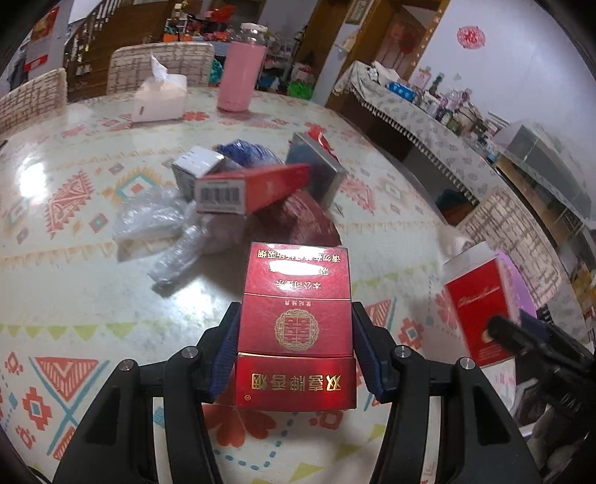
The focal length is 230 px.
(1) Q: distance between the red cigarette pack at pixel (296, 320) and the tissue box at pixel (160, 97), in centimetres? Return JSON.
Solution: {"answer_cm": 37.7}
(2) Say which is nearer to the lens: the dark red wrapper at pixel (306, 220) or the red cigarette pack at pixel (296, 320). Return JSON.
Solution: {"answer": "red cigarette pack"}
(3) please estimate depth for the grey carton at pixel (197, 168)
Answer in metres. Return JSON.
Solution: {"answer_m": 0.164}
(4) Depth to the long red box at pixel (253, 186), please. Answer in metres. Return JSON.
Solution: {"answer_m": 0.132}
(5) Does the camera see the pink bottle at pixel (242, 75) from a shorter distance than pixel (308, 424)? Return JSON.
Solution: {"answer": false}
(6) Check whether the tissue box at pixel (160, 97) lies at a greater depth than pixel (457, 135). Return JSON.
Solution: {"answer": false}
